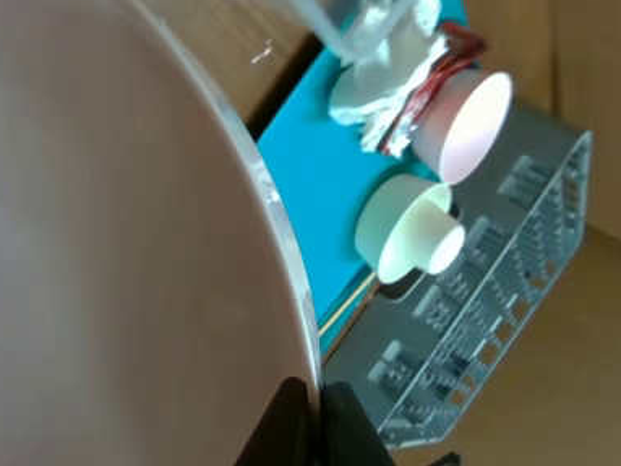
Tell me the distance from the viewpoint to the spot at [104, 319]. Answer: 11.8 centimetres or so.
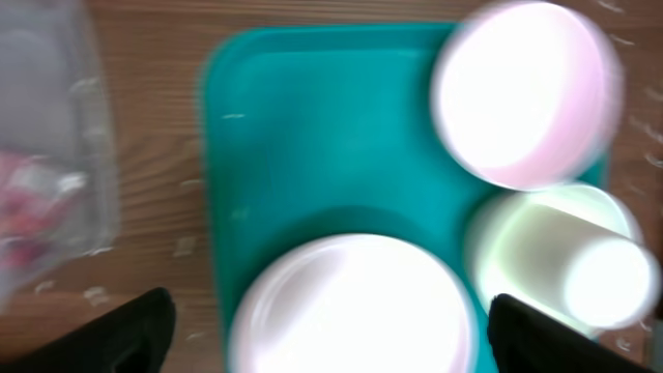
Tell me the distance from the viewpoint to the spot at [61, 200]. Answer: 24.4 centimetres or so.
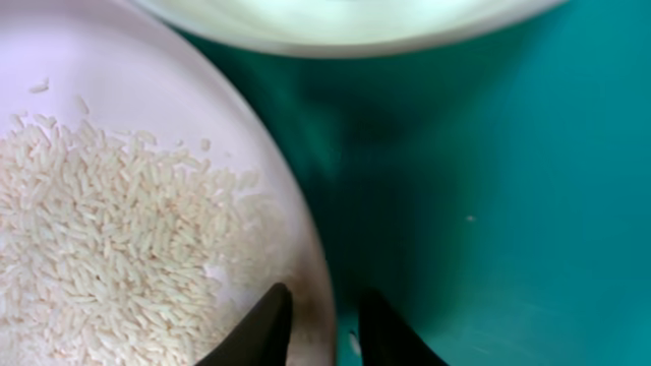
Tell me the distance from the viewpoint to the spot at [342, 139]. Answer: 9.6 centimetres or so.
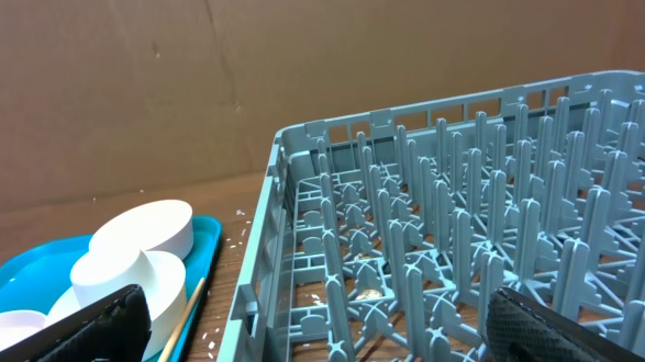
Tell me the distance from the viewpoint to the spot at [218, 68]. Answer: 56.0 centimetres or so.
